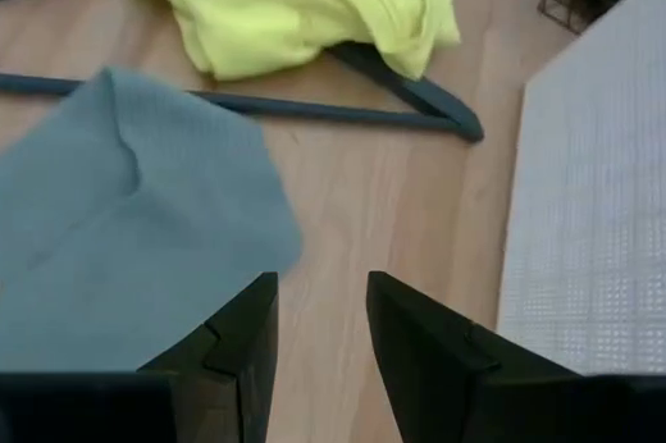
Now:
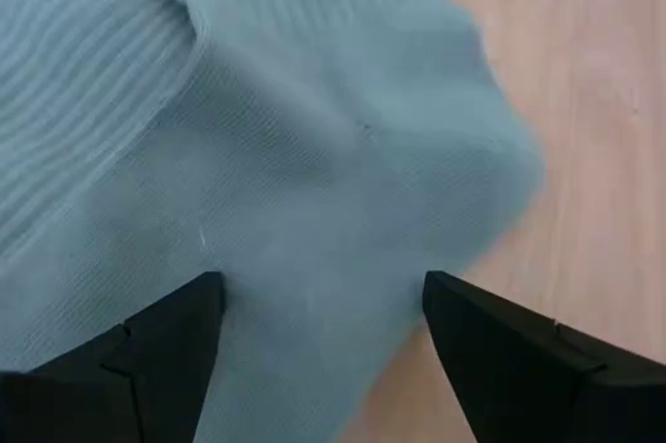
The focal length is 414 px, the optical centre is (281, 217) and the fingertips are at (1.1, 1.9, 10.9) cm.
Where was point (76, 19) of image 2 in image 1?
[76, 150]
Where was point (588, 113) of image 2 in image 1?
[333, 226]
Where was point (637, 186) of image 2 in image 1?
[350, 265]
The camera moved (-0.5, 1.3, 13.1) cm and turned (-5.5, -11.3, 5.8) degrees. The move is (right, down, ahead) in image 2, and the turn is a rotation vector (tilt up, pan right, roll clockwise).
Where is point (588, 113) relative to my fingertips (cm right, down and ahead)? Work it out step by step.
Match in image 1: (333, 226)
Lens distortion: small
Without the rotation = (333, 226) rotated by (5.5, 11.3, -5.8) degrees = (418, 176)
Shift in x = 418 - 588 = -170 px
Pixels from centre = 418 - 281 = 137 px
Depth = (focal length * move right - pixels from centre * move ahead) / shift = (414 * (-0.5) - 137 * 13.1) / (-170) = (-207 - 1794.7) / (-170) = -2001.7 / (-170) = 11.8 cm
Right of the camera ~ 8.9 cm
Down from the camera ~ -3.0 cm
Offset = (right, down, depth) - fingertips = (8.9, -3.0, 11.8) - (1.1, 1.9, 10.9) = (7.8, -4.9, 0.9) cm
If I closed now, would that point be between the fingertips? no
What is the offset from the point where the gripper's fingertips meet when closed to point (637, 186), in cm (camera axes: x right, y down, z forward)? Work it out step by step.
Match in image 1: (350, 265)
Lens distortion: small
Without the rotation = (350, 265) rotated by (5.5, 11.3, -5.8) degrees = (440, 215)
Shift in x = 440 - 637 = -197 px
Pixels from centre = 440 - 281 = 159 px
Depth = (focal length * move right - pixels from centre * move ahead) / shift = (414 * (-0.5) - 159 * 13.1) / (-197) = (-207 - 2082.9) / (-197) = -2289.9 / (-197) = 11.6 cm
Right of the camera = (x - centre x) * depth / focal length = (637 - 281) * 11.6 / 414 = 10.0 cm
Down from the camera = (y - centre y) * depth / focal length = (186 - 217) * 11.6 / 414 = -0.9 cm
Offset = (right, down, depth) - fingertips = (10.0, -0.9, 11.6) - (1.1, 1.9, 10.9) = (8.9, -2.8, 0.7) cm
If I closed now, would that point be between the fingertips? no
